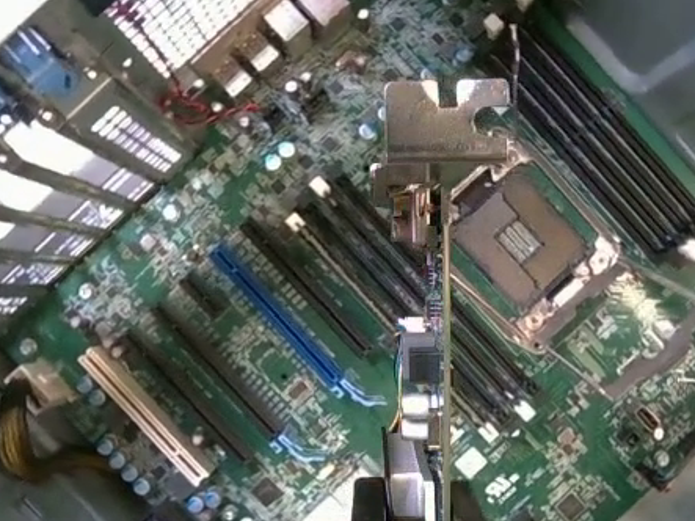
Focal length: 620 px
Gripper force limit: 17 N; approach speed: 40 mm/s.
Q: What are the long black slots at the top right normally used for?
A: They are used for holding memory modules.
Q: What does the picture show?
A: An expansion card with a metal bracket is held edge-on above a green circuit board inside a computer case.
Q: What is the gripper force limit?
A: 17 N
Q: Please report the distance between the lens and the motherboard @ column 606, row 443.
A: around 30.6 cm
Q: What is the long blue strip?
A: It is an expansion slot.
